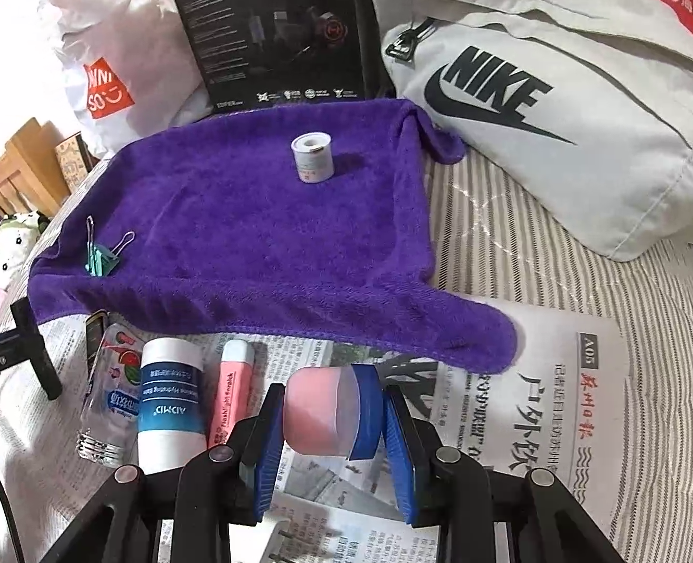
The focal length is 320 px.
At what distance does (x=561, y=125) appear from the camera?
15.5 cm

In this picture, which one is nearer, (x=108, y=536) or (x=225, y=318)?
(x=108, y=536)

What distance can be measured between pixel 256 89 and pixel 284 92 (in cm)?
3.7

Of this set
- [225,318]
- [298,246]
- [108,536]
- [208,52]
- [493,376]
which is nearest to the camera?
[108,536]

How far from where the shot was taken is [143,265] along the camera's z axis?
216 mm

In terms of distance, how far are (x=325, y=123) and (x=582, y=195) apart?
219 millimetres

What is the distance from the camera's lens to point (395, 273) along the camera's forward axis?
14.4 centimetres

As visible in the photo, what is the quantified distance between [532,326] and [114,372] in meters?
0.229

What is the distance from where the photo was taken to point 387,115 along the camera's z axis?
0.820 feet

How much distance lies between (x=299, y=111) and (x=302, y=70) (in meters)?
0.093

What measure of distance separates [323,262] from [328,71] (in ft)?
0.820

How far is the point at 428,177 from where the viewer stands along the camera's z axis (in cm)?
24.3

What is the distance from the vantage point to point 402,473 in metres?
0.075

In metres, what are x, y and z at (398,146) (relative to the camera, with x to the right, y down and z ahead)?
(0.040, -0.103, 0.228)

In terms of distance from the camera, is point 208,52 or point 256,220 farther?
point 208,52

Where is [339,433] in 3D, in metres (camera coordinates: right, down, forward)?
(-0.002, 0.052, 0.101)

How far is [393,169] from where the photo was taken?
23.6 cm

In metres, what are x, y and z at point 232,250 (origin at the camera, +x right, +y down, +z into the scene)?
(-0.078, -0.022, 0.210)

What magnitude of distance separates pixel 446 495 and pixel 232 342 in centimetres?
13.3

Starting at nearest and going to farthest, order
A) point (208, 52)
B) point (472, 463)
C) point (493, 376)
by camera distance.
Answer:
point (472, 463) < point (493, 376) < point (208, 52)

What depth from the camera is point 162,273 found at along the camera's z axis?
0.680ft

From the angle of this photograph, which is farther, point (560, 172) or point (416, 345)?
point (560, 172)

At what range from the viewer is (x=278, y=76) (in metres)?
0.318
